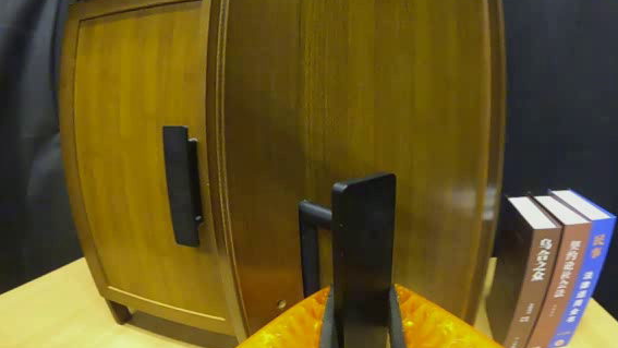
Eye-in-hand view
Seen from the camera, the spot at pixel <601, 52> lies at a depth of 63 cm.
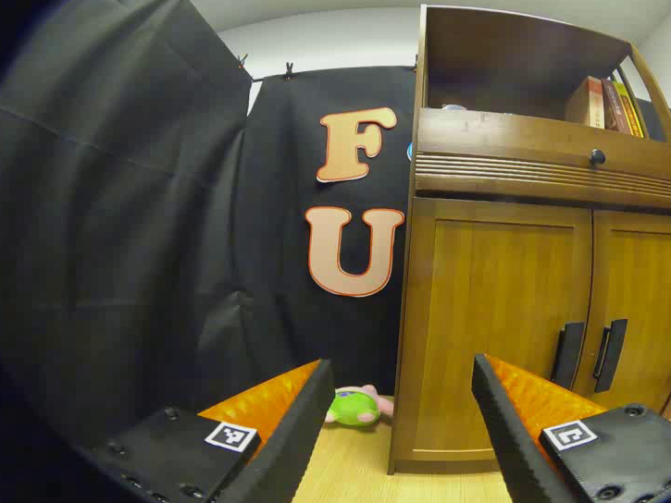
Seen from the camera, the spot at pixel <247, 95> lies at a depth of 101 cm.
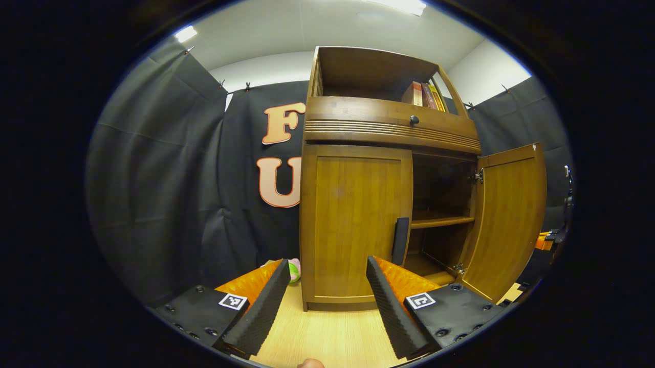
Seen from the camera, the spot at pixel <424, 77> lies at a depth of 57 cm.
